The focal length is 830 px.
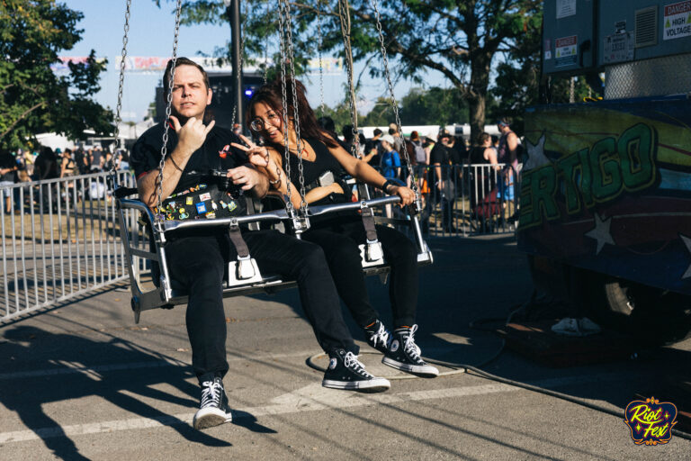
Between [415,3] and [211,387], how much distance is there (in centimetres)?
1701

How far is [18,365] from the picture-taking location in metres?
6.23

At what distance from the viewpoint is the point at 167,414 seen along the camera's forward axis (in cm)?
499

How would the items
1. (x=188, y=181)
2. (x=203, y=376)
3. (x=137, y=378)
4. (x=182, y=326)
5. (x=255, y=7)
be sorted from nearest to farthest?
(x=203, y=376) → (x=188, y=181) → (x=137, y=378) → (x=182, y=326) → (x=255, y=7)

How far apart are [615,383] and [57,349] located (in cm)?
430

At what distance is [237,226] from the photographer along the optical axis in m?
4.28

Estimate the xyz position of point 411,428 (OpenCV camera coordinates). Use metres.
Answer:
(0.37, 1.10, 4.62)

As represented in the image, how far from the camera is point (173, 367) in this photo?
609 cm

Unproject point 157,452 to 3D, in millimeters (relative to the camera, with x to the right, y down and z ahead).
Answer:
(-983, 1156, 4332)

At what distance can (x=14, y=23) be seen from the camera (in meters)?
16.8

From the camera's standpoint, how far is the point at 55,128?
17547 millimetres

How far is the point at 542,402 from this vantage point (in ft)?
16.5

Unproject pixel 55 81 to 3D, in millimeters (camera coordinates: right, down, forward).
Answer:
(-6106, -3133, 17484)

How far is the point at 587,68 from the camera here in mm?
6230

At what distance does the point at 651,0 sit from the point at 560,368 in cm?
253

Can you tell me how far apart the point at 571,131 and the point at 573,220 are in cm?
62

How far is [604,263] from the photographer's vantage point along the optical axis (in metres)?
5.41

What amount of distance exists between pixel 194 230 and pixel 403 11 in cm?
1717

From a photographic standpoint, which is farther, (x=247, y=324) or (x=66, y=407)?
(x=247, y=324)

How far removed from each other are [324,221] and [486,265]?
603 centimetres

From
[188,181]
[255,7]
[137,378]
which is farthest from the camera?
[255,7]

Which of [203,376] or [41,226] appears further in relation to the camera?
[41,226]
